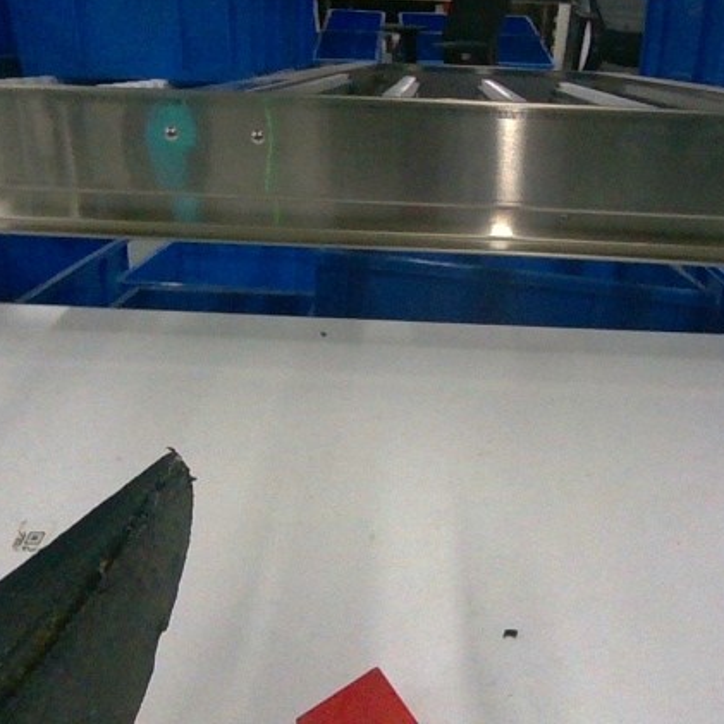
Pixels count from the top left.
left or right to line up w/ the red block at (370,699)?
left
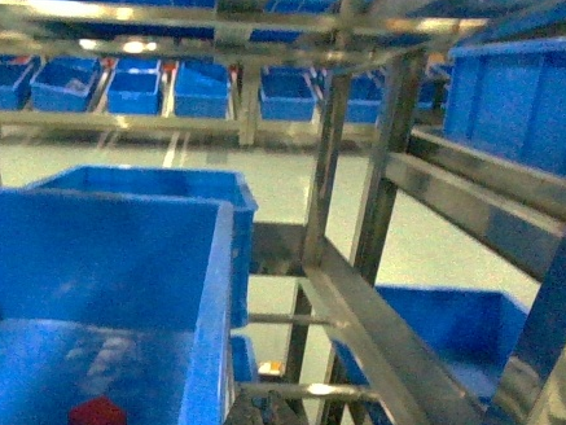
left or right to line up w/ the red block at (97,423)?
left
